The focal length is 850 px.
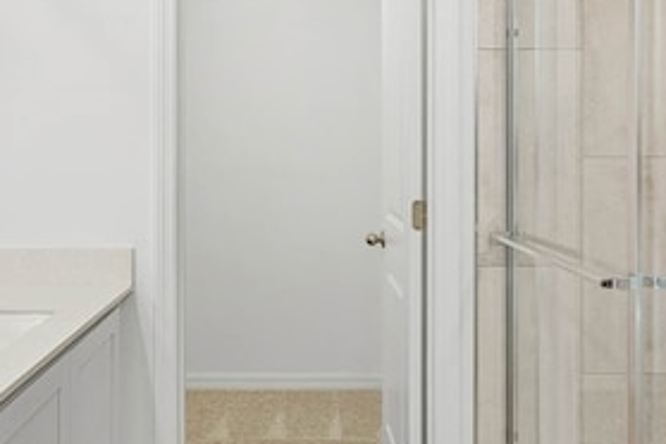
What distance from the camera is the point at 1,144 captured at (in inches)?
90.9

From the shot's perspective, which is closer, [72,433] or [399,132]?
[72,433]

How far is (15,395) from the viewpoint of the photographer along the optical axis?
57.9 inches

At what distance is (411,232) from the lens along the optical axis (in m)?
2.51

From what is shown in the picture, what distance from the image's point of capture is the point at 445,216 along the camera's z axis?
7.72ft

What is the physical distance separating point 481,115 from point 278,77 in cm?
220

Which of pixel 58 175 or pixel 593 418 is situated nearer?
pixel 593 418

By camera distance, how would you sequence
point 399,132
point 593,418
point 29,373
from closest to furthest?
point 29,373, point 593,418, point 399,132

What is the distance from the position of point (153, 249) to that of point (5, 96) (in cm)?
60

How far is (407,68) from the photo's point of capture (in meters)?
2.64

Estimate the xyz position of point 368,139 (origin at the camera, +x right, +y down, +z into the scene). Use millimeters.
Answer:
(182, -436, 4409)

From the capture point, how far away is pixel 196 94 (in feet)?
14.3

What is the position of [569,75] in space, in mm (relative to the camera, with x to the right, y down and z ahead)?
(514, -324, 1861)

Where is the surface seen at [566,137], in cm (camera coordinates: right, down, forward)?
(51, -19, 188)

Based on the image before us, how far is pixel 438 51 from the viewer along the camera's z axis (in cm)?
232

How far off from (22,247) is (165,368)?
0.53 meters

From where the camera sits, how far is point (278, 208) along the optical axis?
14.6 feet

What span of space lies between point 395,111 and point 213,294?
1.96 metres

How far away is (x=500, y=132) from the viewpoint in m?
2.33

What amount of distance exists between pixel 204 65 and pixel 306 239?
41.8 inches

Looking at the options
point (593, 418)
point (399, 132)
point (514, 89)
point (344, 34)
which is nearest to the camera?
point (593, 418)

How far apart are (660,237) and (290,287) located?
3.13 m

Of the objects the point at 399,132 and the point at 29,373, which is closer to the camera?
the point at 29,373
